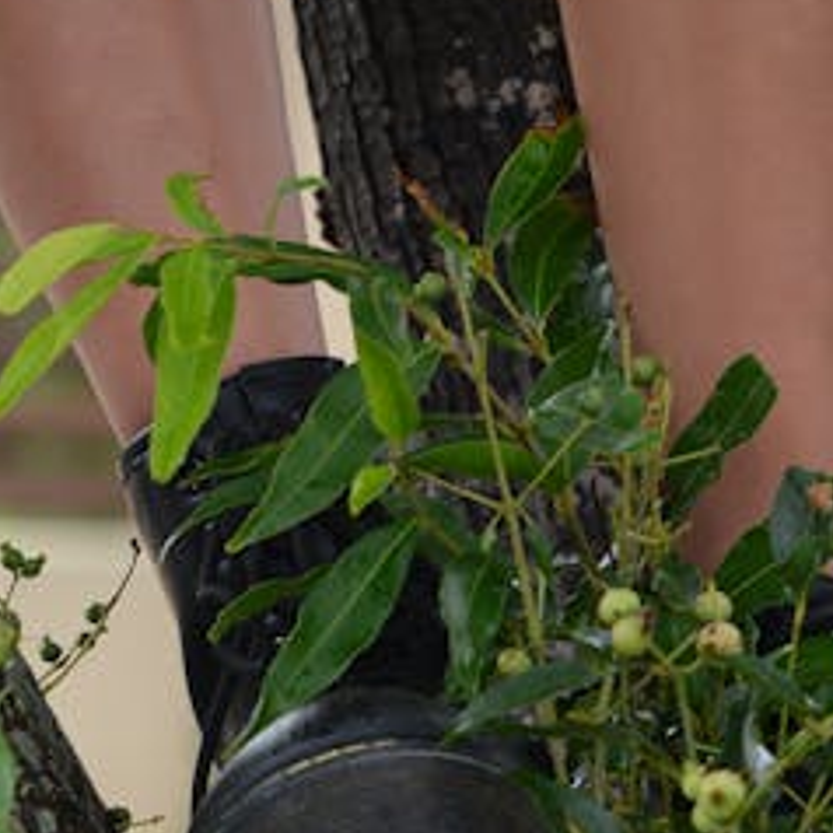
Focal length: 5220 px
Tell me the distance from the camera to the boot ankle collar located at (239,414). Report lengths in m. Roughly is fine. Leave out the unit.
1.5
